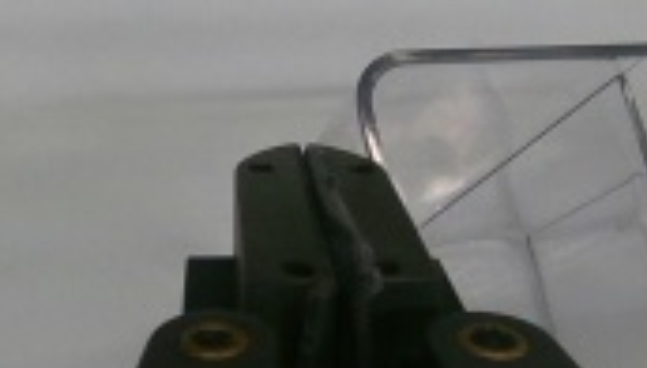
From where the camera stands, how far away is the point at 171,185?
0.198 m

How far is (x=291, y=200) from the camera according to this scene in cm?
10.9

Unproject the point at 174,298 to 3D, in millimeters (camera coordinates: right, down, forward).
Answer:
(-35, 27, 189)

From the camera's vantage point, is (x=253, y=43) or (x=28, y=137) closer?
(x=28, y=137)

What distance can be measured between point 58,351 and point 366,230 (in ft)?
0.351

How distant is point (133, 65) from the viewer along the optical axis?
0.207 meters

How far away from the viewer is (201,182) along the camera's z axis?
201 millimetres

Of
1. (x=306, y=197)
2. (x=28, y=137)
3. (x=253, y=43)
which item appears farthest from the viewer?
(x=253, y=43)

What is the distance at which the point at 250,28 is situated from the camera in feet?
0.725

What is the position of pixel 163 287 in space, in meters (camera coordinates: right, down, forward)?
(-0.038, 0.024, 0.189)

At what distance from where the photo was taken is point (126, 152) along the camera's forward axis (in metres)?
0.198

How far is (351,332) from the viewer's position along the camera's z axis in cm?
8.8

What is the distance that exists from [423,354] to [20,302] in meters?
0.126

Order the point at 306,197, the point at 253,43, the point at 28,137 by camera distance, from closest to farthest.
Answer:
the point at 306,197 < the point at 28,137 < the point at 253,43

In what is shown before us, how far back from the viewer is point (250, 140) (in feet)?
0.686

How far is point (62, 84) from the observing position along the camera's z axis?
0.656 feet

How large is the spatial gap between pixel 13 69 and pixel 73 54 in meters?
0.015

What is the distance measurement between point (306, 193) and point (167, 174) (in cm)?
9.2

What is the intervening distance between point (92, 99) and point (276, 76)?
49mm

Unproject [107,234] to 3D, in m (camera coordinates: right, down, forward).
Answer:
(-0.051, 0.012, 0.189)

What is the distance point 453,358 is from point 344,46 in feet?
0.528

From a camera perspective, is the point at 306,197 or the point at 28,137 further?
the point at 28,137
